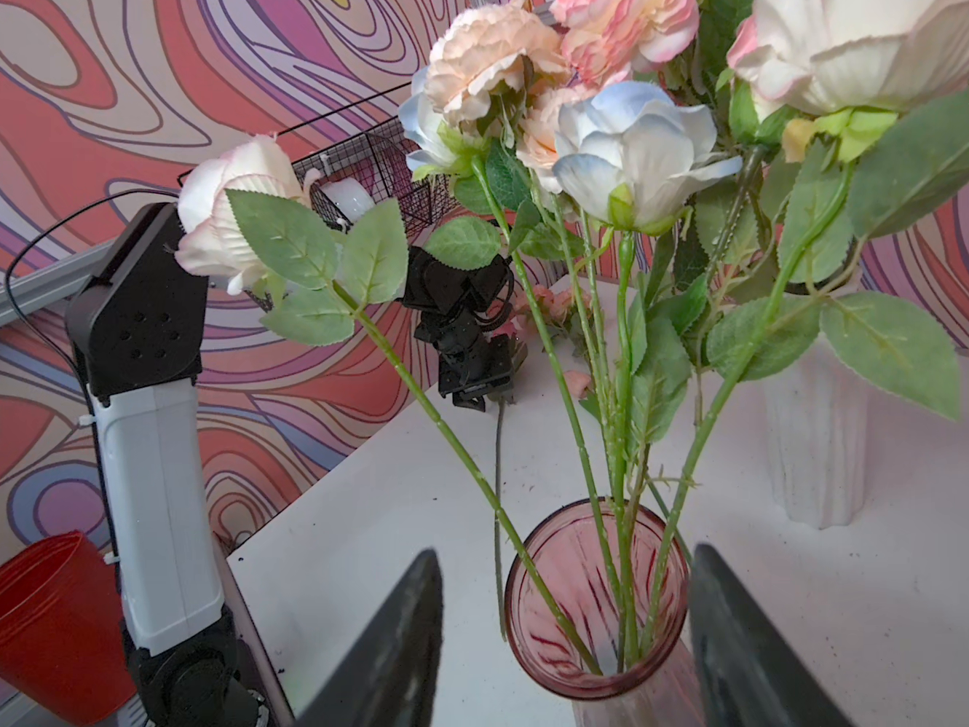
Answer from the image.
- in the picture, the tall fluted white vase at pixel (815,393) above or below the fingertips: Above
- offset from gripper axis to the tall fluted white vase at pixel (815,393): Right by 21.0 cm, then down by 15.4 cm
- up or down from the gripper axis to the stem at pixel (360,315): Down
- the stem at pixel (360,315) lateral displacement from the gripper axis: Left by 10.3 cm
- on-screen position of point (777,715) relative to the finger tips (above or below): Below
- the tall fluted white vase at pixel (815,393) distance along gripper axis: 25.0 cm
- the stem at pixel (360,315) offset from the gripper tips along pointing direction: 17.0 cm
